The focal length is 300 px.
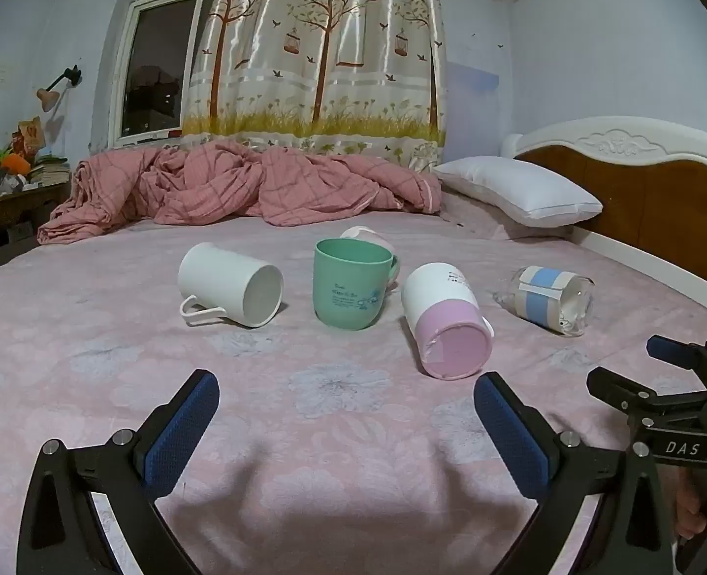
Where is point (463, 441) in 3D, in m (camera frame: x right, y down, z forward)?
(0.074, 0.103, 0.174)

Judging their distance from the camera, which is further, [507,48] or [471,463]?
[507,48]

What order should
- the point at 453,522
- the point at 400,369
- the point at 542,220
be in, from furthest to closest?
1. the point at 542,220
2. the point at 400,369
3. the point at 453,522

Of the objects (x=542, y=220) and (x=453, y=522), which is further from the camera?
(x=542, y=220)

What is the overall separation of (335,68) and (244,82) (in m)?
0.40

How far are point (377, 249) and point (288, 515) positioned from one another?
12.22 inches

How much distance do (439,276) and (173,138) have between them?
56.38 inches

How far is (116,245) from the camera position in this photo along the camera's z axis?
60.5 cm

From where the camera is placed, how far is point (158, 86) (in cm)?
108.3

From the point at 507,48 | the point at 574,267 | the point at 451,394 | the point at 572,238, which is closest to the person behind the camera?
the point at 451,394

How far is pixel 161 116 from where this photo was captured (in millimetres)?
1149

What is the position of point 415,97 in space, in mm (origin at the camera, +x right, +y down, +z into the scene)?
(273, -819, 1110)

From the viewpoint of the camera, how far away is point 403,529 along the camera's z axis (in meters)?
0.12

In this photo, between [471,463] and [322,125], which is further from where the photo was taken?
[322,125]

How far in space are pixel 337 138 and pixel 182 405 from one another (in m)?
1.31

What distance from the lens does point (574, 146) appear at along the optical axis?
34.74 inches

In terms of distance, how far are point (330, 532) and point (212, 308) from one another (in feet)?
0.88

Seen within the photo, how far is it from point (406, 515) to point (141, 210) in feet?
3.84

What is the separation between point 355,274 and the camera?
1.023 feet

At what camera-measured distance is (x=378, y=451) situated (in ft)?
0.56

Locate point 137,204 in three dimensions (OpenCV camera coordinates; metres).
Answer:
(-0.775, -0.299, 0.858)

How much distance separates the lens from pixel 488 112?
127.1cm

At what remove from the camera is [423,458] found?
16.3cm
